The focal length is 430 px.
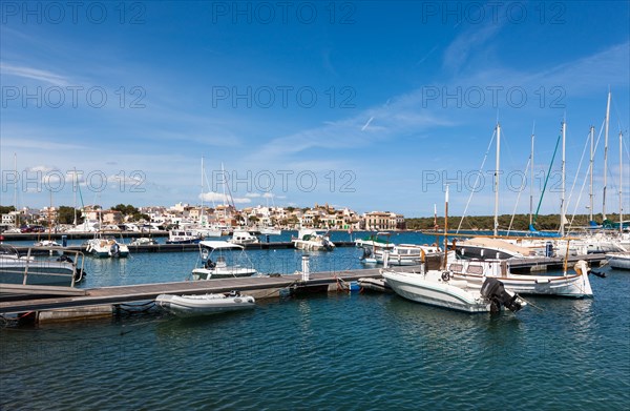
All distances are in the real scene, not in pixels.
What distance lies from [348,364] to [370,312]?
940 centimetres

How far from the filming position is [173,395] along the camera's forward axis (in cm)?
1324

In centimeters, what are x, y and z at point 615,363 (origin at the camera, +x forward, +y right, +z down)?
(1742, 1226, 642)

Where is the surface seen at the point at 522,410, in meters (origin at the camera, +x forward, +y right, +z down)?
(13.06, 6.33, 6.25)

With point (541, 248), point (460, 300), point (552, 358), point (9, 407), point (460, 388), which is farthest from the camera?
point (541, 248)

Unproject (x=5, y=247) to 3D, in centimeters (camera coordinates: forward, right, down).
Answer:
(3350, -2422, 329)

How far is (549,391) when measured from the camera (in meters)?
14.6

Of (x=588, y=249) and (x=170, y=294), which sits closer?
(x=170, y=294)

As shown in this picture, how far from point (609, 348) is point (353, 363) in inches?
475

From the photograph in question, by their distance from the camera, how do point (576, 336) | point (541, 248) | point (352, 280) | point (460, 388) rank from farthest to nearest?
point (541, 248) > point (352, 280) > point (576, 336) > point (460, 388)

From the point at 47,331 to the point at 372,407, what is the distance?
15341 mm

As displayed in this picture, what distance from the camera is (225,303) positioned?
23.7 meters

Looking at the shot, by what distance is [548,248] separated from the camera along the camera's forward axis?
54125mm

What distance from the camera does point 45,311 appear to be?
2067 centimetres

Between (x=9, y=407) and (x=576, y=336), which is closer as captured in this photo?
(x=9, y=407)

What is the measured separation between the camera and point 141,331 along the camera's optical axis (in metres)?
20.4

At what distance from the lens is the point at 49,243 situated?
6731 centimetres

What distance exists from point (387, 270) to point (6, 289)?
24.0 metres

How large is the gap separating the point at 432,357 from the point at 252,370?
7.47 m

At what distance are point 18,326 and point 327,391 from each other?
1555cm

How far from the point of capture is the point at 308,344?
19281 millimetres

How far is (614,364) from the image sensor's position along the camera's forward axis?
56.7ft

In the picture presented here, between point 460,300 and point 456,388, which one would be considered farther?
point 460,300
